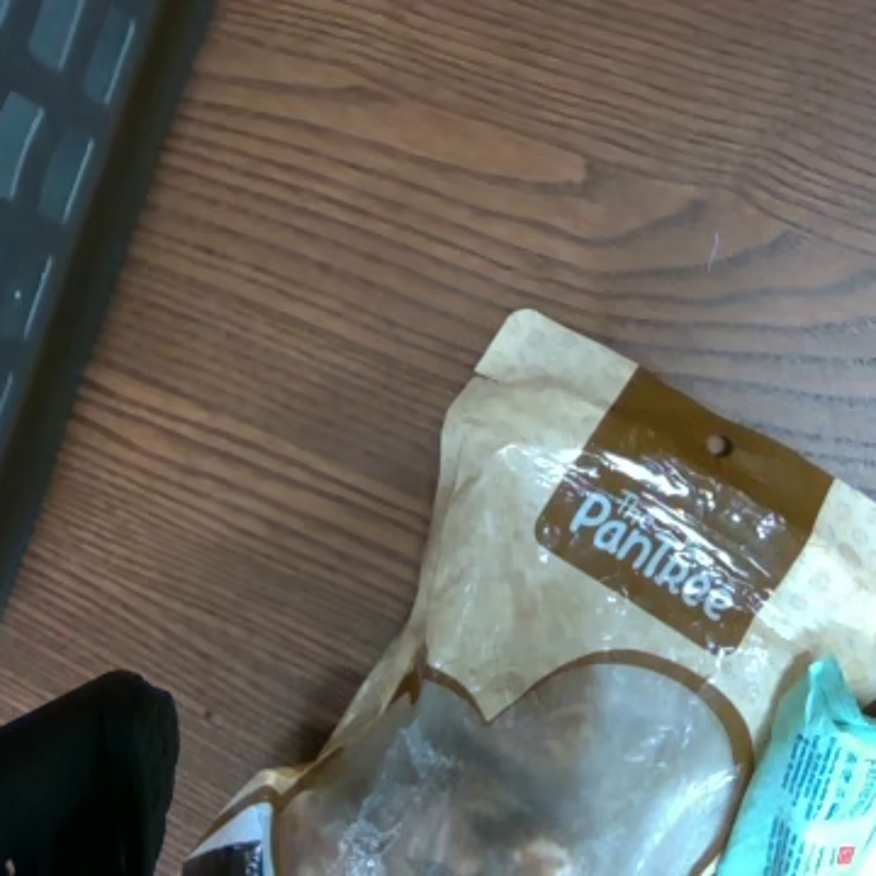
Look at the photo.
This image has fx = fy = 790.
[request] Sideways, where's the teal packet compared to the fingertips?
(a) 79 millimetres to the right (b) 79 millimetres to the left
[reply] (a)
[request] Sideways, where's the brown Panitee snack pouch compared to the fingertips?
(a) 36 millimetres to the right (b) 36 millimetres to the left
[reply] (a)
[request] How much more forward travel do the fingers need to be level with the teal packet?
(a) 140 millimetres (b) 73 millimetres
[reply] (b)
[request] you need to point at the teal packet - up or down in your camera picture?
(a) up (b) down
[reply] (b)
[request] Would the hand remain short of the brown Panitee snack pouch following a 180 millimetres forward move along its axis?
(a) Yes (b) No
[reply] (b)
